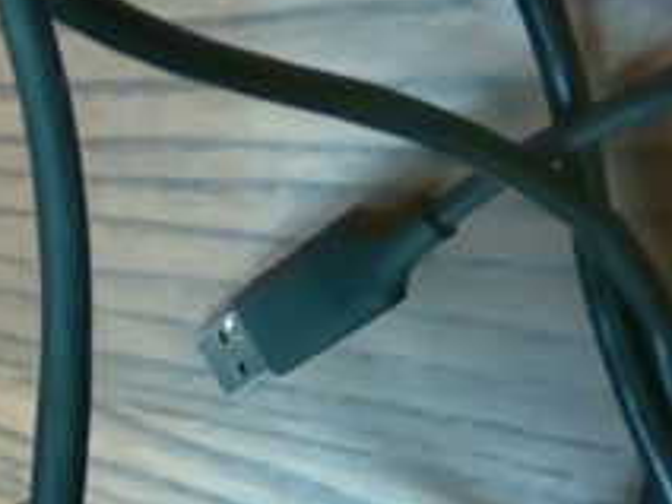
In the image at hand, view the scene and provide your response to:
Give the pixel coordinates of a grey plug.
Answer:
(299, 318)

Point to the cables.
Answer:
(64,217)

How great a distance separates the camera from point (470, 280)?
0.534 ft

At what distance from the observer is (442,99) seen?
0.508ft

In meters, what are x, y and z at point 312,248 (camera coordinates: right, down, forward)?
(-0.004, -0.001, 0.162)

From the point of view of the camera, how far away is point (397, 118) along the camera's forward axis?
135mm

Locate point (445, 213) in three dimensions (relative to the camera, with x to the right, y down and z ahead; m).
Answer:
(0.014, -0.006, 0.156)

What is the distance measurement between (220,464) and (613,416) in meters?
0.064

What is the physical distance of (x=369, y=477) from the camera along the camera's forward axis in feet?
0.583

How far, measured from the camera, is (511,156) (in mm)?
139

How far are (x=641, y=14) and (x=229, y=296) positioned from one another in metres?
0.073

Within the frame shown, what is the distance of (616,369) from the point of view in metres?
0.153

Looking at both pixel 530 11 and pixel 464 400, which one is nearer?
pixel 530 11

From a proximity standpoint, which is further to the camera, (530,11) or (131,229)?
(131,229)

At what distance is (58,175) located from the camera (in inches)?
3.15

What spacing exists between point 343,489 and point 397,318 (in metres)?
0.033

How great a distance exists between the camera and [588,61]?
14.9 centimetres
